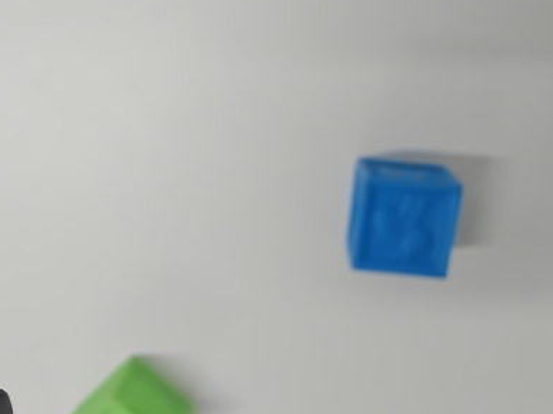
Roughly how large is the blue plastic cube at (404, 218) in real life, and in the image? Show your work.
Physical span: about 6.5 cm
Edge pixels: (399, 271), (410, 163)
Span in pixels = sqrt((410 - 399)^2 + (271 - 163)^2) = 109 px
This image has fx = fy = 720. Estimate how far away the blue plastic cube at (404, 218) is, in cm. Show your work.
Depth = focal length * physical span / span in pixels = 720 * 6.5 / 109 = 42.9 cm
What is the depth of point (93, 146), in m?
0.431
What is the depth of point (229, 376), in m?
0.470
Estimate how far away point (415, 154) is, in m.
0.435
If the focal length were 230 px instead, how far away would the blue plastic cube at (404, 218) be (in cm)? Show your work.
Depth = focal length * physical span / span in pixels = 230 * 6.5 / 109 = 13.7 cm
